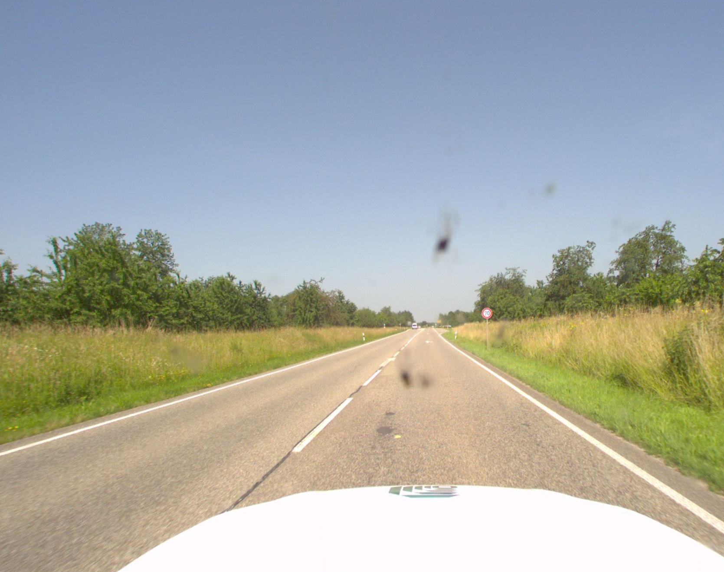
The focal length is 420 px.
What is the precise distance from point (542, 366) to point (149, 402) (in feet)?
38.1

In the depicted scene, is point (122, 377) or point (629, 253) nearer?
point (122, 377)

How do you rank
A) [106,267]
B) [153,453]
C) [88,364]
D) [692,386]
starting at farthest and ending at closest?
[106,267]
[88,364]
[692,386]
[153,453]

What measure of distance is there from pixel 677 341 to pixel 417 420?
17.5 feet

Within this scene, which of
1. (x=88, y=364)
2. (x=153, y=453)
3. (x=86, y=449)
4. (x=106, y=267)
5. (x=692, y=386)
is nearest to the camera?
(x=153, y=453)

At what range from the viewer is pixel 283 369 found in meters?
16.9

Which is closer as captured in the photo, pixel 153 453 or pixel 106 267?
pixel 153 453

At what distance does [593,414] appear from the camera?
626cm

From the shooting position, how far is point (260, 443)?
585 cm

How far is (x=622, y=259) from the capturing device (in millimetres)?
46775

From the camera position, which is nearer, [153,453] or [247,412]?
[153,453]

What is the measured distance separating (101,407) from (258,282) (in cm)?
6572

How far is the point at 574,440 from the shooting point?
5076 millimetres

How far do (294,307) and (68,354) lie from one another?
61317 millimetres

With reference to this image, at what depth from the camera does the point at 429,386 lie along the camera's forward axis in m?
10.7

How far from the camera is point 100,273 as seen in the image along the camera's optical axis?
26301 millimetres

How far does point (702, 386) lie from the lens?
251 inches

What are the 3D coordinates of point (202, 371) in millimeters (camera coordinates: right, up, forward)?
(-5271, -2903, 14887)

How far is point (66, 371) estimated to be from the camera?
11126 millimetres

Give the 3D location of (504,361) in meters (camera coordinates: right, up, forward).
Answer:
(5.58, -2.90, 15.54)

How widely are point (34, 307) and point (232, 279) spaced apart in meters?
37.4

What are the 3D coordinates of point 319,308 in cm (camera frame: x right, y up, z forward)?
(-598, -358, 6579)

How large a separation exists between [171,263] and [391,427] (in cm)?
5392
